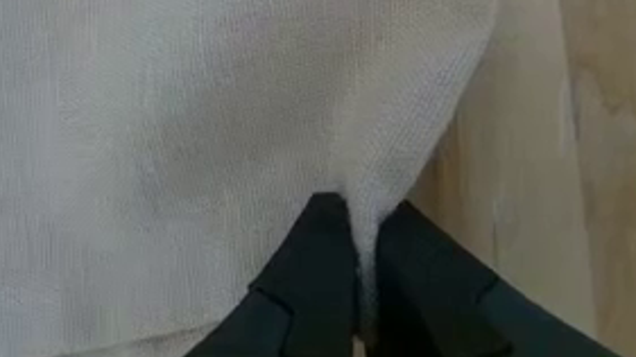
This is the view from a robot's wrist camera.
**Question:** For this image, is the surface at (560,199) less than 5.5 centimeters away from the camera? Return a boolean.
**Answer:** false

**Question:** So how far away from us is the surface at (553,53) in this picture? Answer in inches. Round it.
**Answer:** 4 inches

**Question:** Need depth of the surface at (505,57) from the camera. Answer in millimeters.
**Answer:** 102 millimeters

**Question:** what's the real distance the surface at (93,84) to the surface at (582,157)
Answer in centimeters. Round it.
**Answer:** 7 centimeters

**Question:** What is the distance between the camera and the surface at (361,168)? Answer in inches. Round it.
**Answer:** 4 inches

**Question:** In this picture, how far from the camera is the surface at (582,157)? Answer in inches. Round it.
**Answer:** 4 inches

